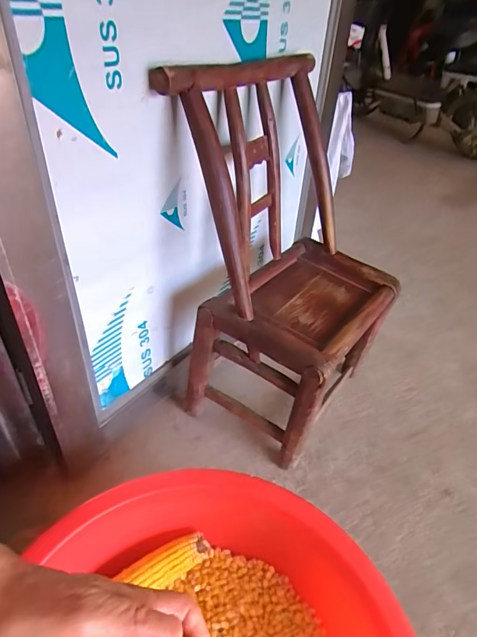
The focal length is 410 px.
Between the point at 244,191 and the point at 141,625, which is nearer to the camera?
the point at 141,625

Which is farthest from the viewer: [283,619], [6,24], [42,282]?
[283,619]

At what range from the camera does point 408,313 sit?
1196mm

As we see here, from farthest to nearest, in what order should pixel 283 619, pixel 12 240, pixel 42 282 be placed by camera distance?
1. pixel 283 619
2. pixel 42 282
3. pixel 12 240

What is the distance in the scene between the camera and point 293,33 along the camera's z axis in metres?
0.759

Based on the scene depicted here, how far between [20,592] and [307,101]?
2.740 ft

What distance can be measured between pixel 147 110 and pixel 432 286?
1.134 m

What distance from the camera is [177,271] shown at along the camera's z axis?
760 millimetres

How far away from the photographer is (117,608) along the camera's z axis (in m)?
0.228

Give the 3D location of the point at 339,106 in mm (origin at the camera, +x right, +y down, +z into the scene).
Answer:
(351, -736, 1415)

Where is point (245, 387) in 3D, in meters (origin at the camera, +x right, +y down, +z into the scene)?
(0.017, 0.163, 0.962)

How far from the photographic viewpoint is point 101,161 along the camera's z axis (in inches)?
21.05

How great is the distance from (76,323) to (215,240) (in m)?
0.320

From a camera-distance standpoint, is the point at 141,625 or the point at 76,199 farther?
the point at 76,199

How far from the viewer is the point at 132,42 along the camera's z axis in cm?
57.3

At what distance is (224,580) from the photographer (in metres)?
0.626

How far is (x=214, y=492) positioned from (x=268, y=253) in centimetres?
58.9

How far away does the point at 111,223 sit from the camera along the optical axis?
598 mm

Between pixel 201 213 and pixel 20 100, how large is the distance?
370 mm

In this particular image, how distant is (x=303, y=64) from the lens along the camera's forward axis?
0.733 m

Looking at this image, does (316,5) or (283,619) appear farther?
(316,5)

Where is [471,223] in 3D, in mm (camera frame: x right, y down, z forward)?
(1036, -422, 1811)

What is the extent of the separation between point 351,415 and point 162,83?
2.431 ft
